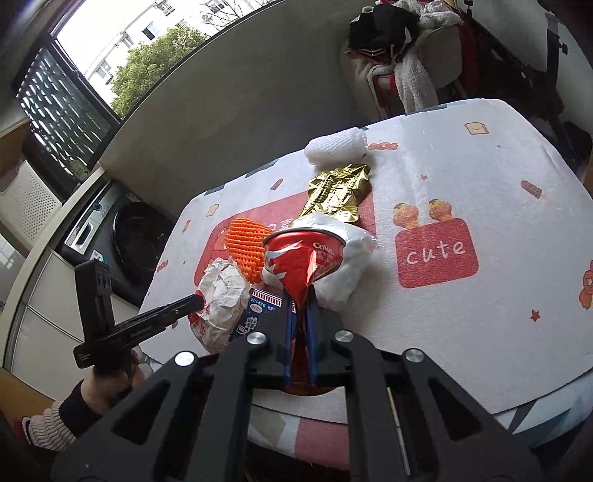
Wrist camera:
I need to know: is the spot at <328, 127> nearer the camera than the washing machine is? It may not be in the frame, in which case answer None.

No

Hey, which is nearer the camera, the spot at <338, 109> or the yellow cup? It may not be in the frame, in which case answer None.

None

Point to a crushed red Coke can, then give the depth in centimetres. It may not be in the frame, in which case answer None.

<304, 255>, 11.3 cm

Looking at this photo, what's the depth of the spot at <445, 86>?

65.8 cm

